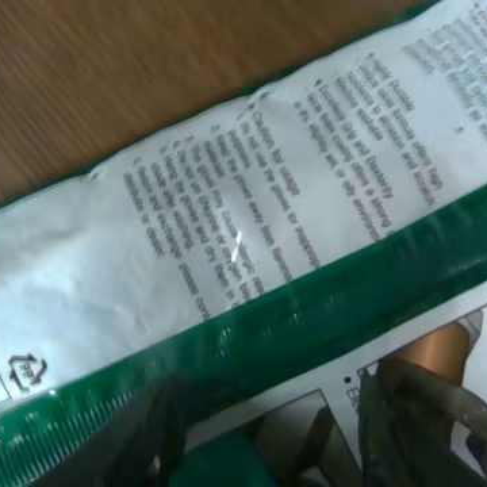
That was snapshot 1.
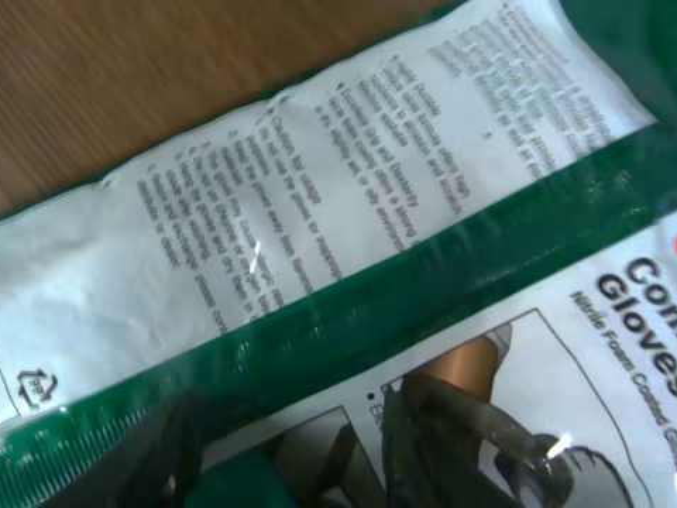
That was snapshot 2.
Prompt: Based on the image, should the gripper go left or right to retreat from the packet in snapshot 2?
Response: Right

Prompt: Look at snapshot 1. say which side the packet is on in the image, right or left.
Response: Left

